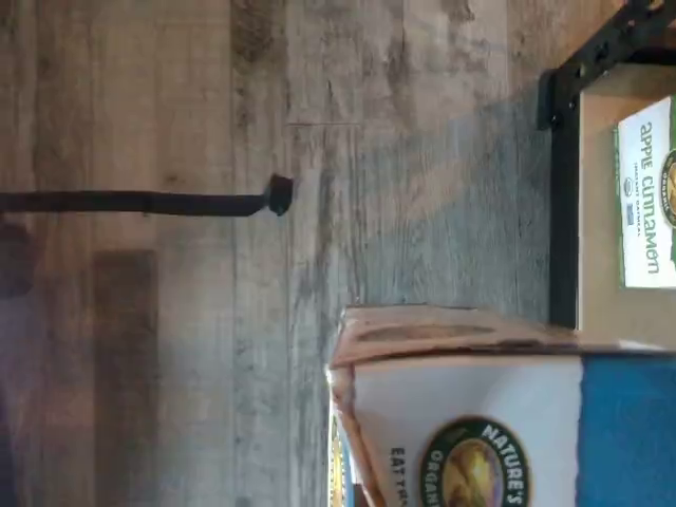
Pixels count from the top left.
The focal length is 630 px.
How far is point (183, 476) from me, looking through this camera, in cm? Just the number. 55.2
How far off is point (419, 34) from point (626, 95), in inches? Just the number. 7.3
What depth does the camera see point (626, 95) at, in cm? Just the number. 48.8
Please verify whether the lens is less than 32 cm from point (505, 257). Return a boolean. False
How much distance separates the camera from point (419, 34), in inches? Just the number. 22.5
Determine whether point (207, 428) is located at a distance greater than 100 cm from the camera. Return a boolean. False
